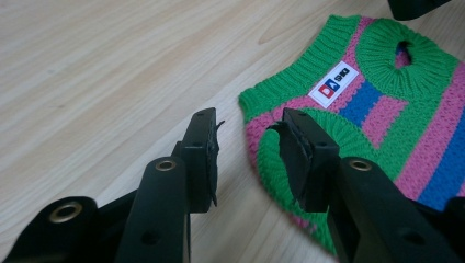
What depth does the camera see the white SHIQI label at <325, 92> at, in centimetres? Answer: 14.9 centimetres
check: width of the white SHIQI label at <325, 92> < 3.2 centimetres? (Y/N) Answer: Y
